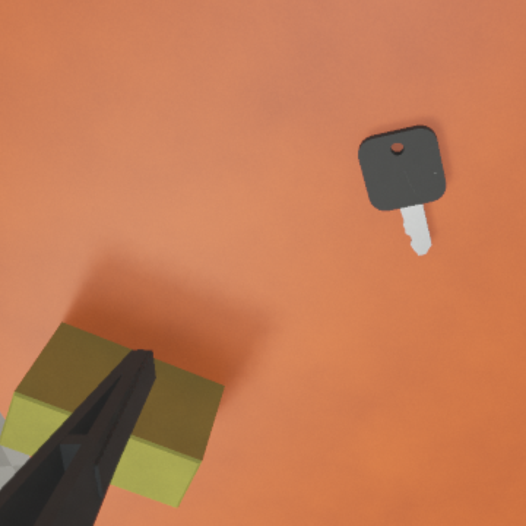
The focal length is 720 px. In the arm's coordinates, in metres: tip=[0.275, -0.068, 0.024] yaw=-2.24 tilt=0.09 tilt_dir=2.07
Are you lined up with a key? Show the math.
Key: at (403, 177)
Spot straight below the gripper: (363, 174)
Offset right in the picture ≈ 0.012 m
Offset up in the picture ≈ 0.001 m
Picture right, in the arm's axes = (cos(yaw), sin(yaw)) = (cos(-2.24), sin(-2.24)) = (-0.620, -0.784)
Picture up, in the arm's axes = (-sin(yaw), cos(yaw)) = (0.784, -0.620)
Move = offset right × picture right + offset up × picture up = 0.012 × (-0.620, -0.784) + 0.001 × (0.784, -0.620) = (-0.007, -0.010) m
Target = tip + move = (0.275, -0.068) + (-0.007, -0.010) = (0.268, -0.078) m
Length of the move = √((-0.007)² + (-0.010)²) = 0.012 m
Lined up (within 0.02 m)? 0.012 < 0.02, so yes
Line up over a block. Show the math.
Block: at (157, 433)
Spot straight below the gripper: (363, 174)
Offset right in the picture ≈ -0.065 m
Offset up in the picture ≈ -0.079 m
Picture right, in the arm's axes = (cos(yaw), sin(yaw)) = (cos(-2.24), sin(-2.24)) = (-0.620, -0.784)
Picture up, in the arm's axes = (-sin(yaw), cos(yaw)) = (0.784, -0.620)
Move = offset right × picture right + offset up × picture up = -0.065 × (-0.620, -0.784) + (-0.079) × (0.784, -0.620) = (-0.022, 0.100) m
Target = tip + move = (0.275, -0.068) + (-0.022, 0.100) = (0.253, 0.032) m
Length of the move = √((-0.022)² + 0.100²) = 0.102 m
Lined up before the move (within 0.02 m)? 0.102 ≥ 0.02, so no
